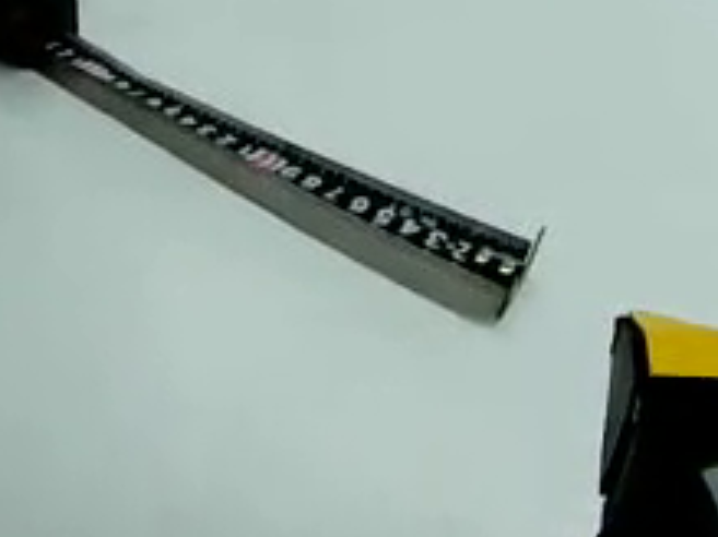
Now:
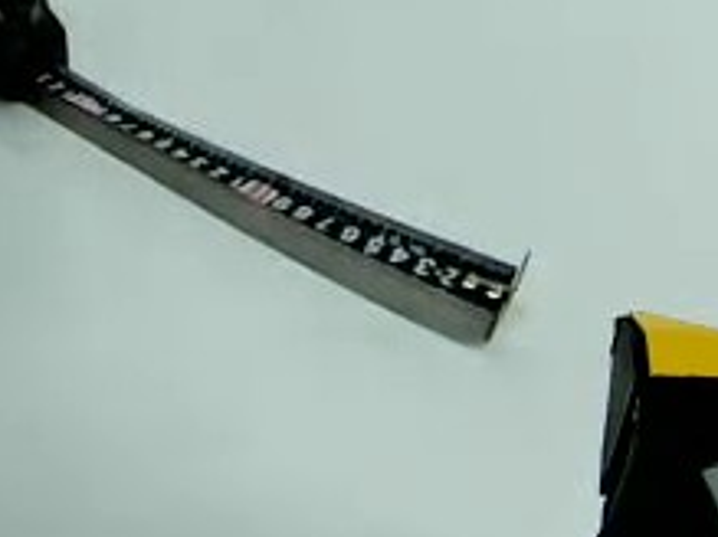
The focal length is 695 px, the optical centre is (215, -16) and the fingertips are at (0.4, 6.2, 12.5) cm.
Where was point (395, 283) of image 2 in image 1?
[404, 255]
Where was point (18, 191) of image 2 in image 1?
[23, 160]
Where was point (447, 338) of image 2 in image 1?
[456, 314]
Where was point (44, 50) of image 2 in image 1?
[54, 16]
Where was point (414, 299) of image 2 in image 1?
[424, 273]
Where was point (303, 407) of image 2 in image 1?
[305, 381]
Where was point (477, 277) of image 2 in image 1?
[489, 251]
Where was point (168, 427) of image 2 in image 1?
[165, 399]
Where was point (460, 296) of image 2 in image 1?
[472, 270]
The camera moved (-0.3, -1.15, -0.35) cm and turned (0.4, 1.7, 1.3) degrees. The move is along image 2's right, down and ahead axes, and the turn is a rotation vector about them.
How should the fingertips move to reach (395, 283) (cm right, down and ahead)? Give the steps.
Same point in image 1: (404, 255)
Lens distortion: too large to triangulate
Depth: about 21.0 cm
Right of the camera: about 6.0 cm
Down from the camera: about 9.9 cm
Offset = (right, down, depth) - fingertips = (6.0, 9.9, 21.0) - (0.4, 6.2, 12.5) = (5.6, 3.7, 8.5) cm
Is that point where the fingertips would close? no
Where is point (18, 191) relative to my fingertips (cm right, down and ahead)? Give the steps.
Same point in image 1: (23, 160)
Lens distortion: too large to triangulate
Depth: about 27.1 cm
Right of the camera: about -8.2 cm
Down from the camera: about 8.6 cm
Offset = (right, down, depth) - fingertips = (-8.2, 8.6, 27.1) - (0.4, 6.2, 12.5) = (-8.6, 2.4, 14.6) cm
Is that point where the fingertips would close? no
